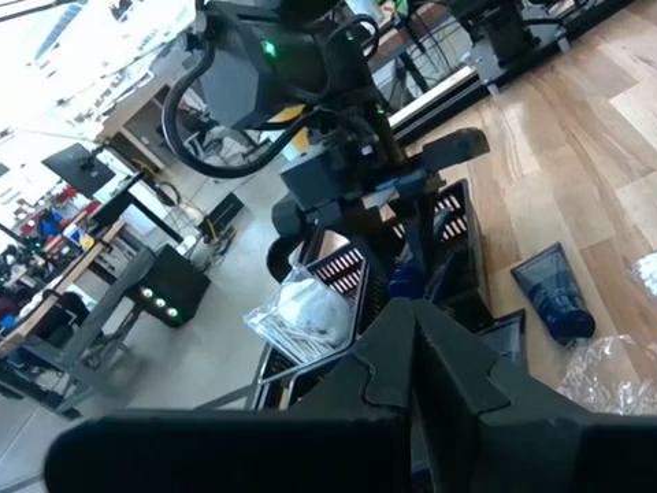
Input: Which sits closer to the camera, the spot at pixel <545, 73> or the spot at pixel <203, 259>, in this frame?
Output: The spot at pixel <545, 73>
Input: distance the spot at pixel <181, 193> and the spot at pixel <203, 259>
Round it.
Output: Around 124cm
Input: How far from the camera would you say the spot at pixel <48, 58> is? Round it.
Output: Around 477cm
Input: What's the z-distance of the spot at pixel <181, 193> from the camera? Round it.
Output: Around 530cm
